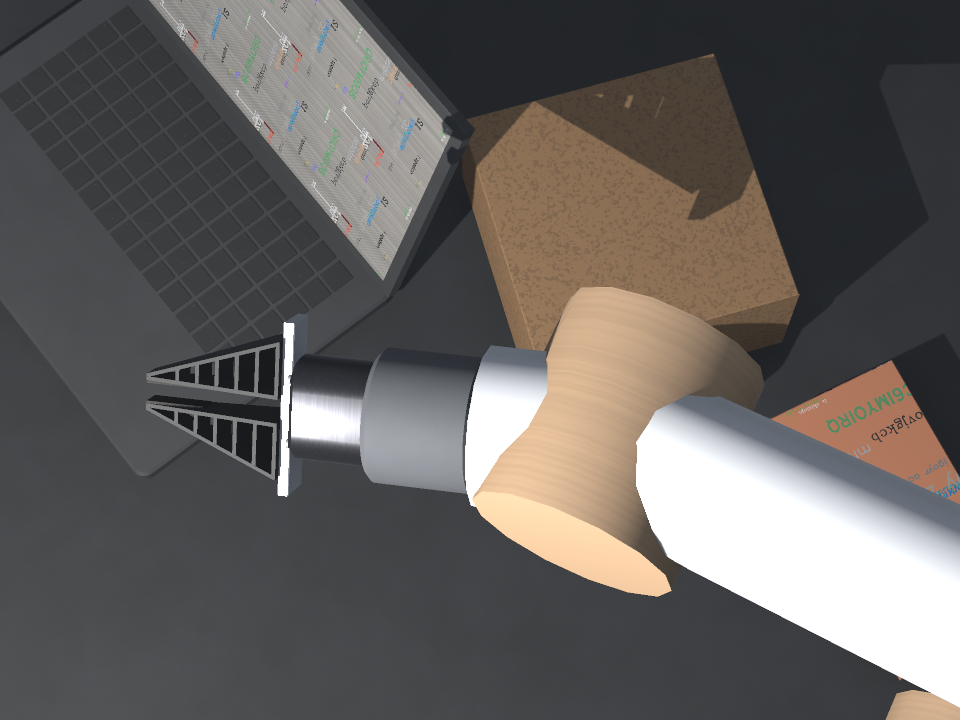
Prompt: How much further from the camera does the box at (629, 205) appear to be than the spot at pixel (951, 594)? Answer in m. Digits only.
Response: 0.5

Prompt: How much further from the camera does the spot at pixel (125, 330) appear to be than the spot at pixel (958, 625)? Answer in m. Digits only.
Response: 0.6

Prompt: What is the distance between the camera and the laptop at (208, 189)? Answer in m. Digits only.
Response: 1.7

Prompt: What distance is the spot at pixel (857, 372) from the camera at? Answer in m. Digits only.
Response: 1.7

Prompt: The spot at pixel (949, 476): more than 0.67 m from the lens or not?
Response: Yes.

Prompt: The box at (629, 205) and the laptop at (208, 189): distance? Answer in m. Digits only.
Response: 0.3

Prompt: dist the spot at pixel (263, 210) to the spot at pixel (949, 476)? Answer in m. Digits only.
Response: 0.5

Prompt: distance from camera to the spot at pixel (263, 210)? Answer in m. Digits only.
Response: 1.7

